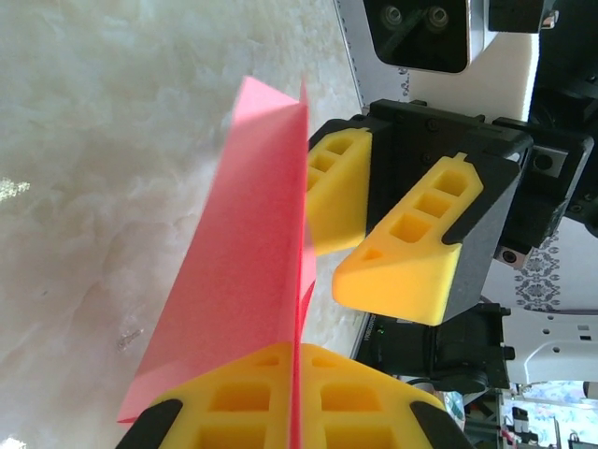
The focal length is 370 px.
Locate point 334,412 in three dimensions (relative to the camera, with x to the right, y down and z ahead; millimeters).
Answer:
(7, 30, 59)

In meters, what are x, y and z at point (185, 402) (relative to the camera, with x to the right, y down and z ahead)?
(-0.018, 0.030, 0.063)

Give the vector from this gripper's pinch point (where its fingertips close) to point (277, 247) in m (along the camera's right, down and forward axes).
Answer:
(-0.006, -0.028, 0.024)

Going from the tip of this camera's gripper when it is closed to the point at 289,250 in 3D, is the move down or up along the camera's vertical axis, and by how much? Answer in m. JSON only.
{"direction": "up", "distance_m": 0.027}

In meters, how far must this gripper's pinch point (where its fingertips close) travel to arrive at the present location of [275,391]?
0.03

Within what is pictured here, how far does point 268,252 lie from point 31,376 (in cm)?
10.3

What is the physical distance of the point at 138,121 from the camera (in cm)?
18.6

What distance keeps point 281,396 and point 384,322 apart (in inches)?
15.61

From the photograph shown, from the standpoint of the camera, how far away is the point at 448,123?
0.442 feet

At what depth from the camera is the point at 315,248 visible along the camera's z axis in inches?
5.43

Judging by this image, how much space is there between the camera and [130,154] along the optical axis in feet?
0.59

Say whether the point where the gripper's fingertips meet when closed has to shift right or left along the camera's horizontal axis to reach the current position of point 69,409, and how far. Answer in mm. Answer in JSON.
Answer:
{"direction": "left", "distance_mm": 90}

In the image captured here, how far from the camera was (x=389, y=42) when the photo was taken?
123mm

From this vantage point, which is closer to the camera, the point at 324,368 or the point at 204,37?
the point at 324,368

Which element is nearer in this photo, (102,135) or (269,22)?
(102,135)

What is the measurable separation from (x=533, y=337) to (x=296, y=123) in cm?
33.5

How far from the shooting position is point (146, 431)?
0.179 feet

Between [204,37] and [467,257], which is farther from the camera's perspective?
[204,37]

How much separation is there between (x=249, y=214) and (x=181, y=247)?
0.09 metres

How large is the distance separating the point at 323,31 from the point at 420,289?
0.39 m

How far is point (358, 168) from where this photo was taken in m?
0.14

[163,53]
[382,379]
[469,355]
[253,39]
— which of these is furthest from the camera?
[469,355]

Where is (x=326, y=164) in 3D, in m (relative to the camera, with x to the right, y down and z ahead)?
(0.013, -0.024, 0.140)

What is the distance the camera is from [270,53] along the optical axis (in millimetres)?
307

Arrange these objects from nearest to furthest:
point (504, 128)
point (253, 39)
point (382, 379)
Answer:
point (382, 379), point (504, 128), point (253, 39)

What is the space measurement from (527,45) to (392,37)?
47 millimetres

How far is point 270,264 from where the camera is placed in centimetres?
11.6
